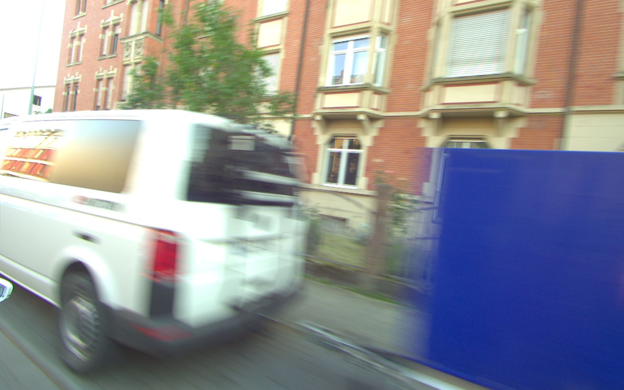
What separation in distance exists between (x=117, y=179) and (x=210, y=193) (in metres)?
0.65

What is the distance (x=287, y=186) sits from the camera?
110 inches

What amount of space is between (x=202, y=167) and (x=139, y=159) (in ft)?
1.37

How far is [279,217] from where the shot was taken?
114 inches

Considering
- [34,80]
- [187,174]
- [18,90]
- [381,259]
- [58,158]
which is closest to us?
[187,174]

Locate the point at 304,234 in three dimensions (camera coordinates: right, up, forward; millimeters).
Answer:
(-98, -309, 3391)

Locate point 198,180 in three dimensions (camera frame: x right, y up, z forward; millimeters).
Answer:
(-799, 154, 2233)

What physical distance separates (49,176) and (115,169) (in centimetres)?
104

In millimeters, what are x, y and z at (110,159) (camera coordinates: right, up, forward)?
(-1529, 324, 2417)

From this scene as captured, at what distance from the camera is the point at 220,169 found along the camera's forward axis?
233 cm

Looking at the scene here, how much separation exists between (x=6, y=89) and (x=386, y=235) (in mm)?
49725

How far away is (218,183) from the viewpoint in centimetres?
238

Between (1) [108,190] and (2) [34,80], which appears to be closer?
(1) [108,190]

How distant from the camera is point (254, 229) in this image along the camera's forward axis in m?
2.59

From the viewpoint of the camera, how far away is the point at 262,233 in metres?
2.68

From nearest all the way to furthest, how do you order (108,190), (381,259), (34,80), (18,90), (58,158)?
(108,190) → (58,158) → (381,259) → (34,80) → (18,90)

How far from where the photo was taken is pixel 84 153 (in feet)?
8.62

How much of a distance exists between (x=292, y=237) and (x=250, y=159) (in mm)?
916

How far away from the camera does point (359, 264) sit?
6.73m

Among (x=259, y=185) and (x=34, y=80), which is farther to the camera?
(x=34, y=80)

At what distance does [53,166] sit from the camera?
2.81 metres

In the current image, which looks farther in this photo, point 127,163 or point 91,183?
point 91,183

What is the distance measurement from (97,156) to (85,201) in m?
0.34
